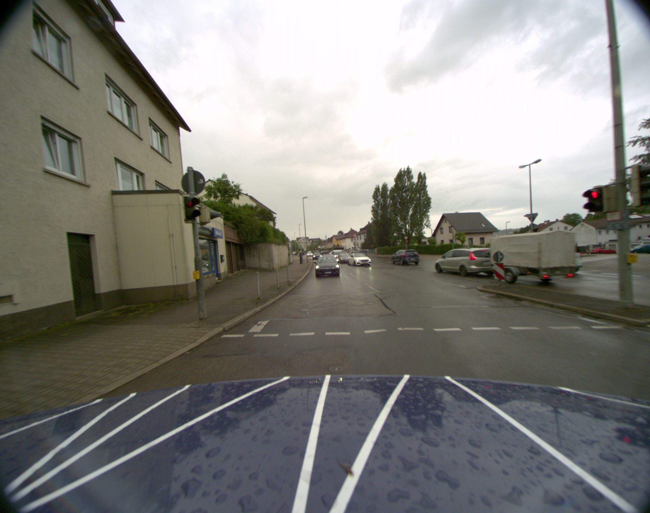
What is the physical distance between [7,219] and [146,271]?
344cm

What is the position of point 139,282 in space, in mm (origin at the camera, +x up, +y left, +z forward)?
(-904, 6317, 8086)

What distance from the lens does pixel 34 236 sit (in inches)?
215

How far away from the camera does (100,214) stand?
7463 millimetres

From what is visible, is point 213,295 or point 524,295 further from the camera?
point 213,295

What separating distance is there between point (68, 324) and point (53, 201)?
3116 millimetres

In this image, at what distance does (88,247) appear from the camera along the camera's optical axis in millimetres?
7041

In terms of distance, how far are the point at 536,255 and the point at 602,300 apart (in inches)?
97.1

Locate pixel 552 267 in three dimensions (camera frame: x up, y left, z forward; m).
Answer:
(-0.39, -8.15, 8.20)

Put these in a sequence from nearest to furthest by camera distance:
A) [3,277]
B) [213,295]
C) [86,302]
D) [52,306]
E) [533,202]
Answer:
[3,277] < [52,306] < [86,302] < [213,295] < [533,202]

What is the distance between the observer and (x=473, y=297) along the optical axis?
793 centimetres

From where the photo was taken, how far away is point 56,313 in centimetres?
578

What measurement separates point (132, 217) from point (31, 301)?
3.56 m

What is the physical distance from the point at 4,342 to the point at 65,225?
9.78ft

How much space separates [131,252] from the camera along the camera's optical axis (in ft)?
26.4

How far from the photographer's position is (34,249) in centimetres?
544

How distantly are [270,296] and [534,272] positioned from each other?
1016 centimetres

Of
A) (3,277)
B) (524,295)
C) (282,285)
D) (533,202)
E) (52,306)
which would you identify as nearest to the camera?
(3,277)

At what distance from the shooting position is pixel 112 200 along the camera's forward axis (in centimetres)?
788

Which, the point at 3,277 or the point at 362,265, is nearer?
the point at 3,277

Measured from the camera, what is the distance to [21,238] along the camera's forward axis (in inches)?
204

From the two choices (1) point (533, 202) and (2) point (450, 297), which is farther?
(1) point (533, 202)

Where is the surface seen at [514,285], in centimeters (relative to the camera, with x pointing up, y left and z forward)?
(-124, -800, 968)
